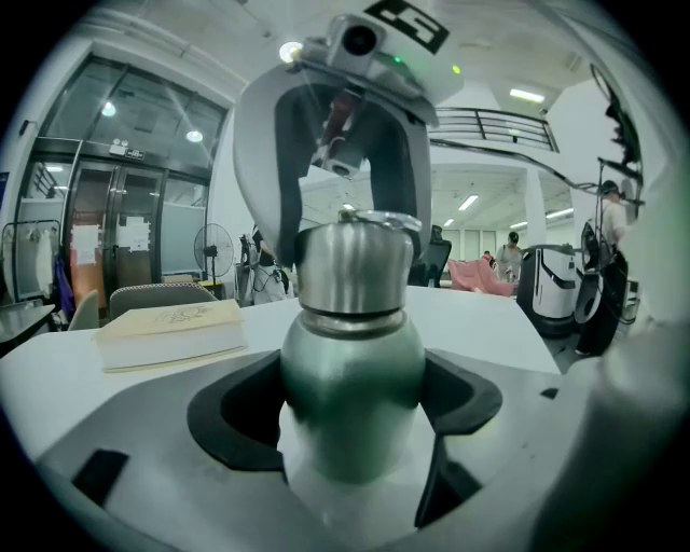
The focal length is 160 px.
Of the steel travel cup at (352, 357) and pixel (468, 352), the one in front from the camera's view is the steel travel cup at (352, 357).
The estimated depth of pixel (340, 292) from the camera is 6.3 cm.
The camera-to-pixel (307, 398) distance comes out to 6.3 cm.
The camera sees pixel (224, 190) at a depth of 243.8 cm.
